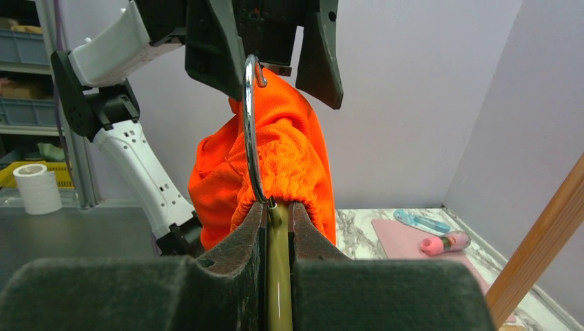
- Under 10 cm from the camera, pixel [282, 51]?
- no
- For this photo, is pixel [32, 178] or pixel [445, 236] closer to the camera? Use a full sentence.
- Comparing pixel [32, 178] with pixel [445, 236], the nearer to the camera is pixel [32, 178].
- I'd like to know the distance between pixel [445, 236] and pixel [415, 227]. Measure in centimeters. Use a full sentence.
- Going straight from pixel [445, 236] to pixel [415, 227] covers 10 cm.
- Which one is farther, camera-wise: pixel [240, 27] or pixel [473, 129]? Use a full sentence.
- Between pixel [473, 129] and pixel [240, 27], the one that lies farther from the camera is pixel [473, 129].
- Next, the distance between pixel [473, 129] and pixel [477, 94]. Measure in centimeters. Use a full sentence.
- Pixel [473, 129] and pixel [477, 94] are 11 cm apart.
- How far does pixel [477, 94] lie from the point of view of this shot, in centimeters? Use a full sentence.
- In this image, the depth of pixel [477, 94] is roughly 83 cm.
- Quick one: depth of pixel [415, 227], in centimeters? Use a full sentence.
- From the viewpoint of this photo, pixel [415, 227] is 83 cm away.
